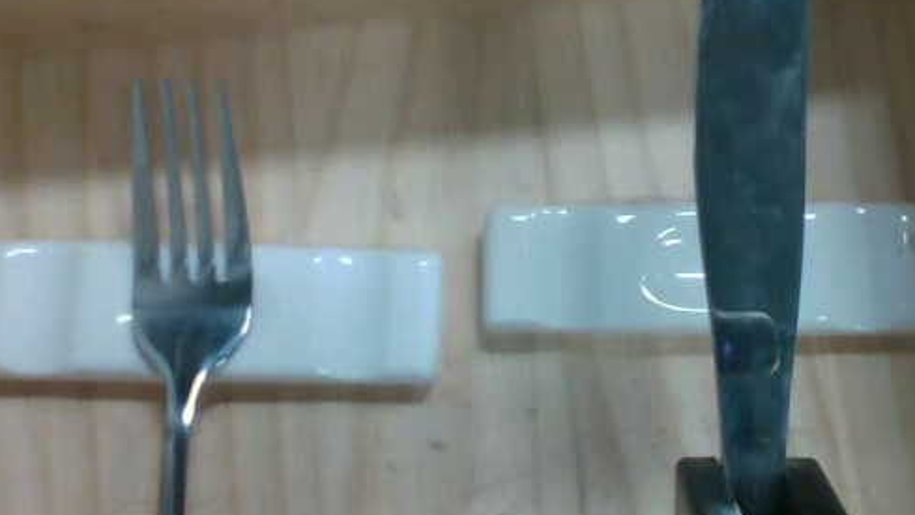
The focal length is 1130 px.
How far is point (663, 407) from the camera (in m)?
0.290
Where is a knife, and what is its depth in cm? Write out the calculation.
Location: (749, 188)
Opposite edges: (700, 227), (803, 229)
Span in the image = √((803 - 700)² + (229 - 227)²) = 103 px
True span ≈ 1.5 cm
Distance = focal length · true span / span in the image = 1130 · 1.5 / 103 = 16.5 cm
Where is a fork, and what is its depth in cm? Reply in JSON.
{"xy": [189, 321], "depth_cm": 27.9}
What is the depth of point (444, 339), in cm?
29.2
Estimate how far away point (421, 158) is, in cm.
30.4
